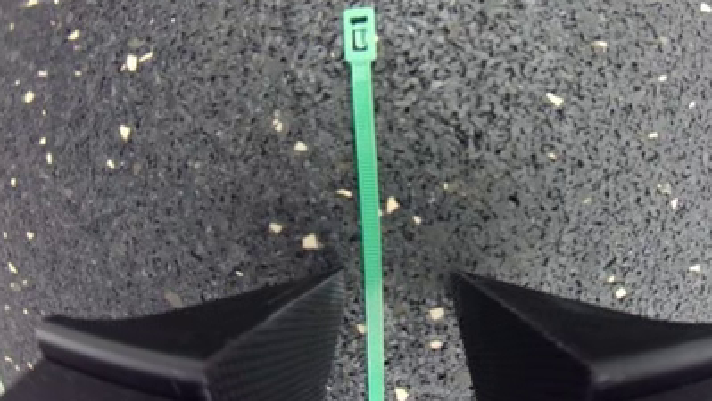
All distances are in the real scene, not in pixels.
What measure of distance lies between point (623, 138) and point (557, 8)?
0.144 feet

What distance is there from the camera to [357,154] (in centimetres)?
10.9

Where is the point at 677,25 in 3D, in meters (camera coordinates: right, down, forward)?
(0.103, -0.056, 0.092)

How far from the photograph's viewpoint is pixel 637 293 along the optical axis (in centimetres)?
11.0

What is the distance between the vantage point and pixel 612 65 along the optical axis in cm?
9.8

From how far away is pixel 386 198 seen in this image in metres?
0.111

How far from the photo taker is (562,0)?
0.314 ft

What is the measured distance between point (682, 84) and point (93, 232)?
8.12 inches

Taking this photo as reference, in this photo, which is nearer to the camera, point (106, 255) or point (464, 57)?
point (464, 57)

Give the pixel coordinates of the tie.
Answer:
[368,195]

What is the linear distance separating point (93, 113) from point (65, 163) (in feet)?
0.077

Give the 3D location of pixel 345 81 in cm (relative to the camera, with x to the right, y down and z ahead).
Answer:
(-0.3, -3.2, 10.6)

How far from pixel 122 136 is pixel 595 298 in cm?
16.1

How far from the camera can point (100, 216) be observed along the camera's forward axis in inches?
4.78

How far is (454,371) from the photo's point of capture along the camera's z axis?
0.120m

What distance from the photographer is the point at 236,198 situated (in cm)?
11.5

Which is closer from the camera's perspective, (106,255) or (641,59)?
(641,59)
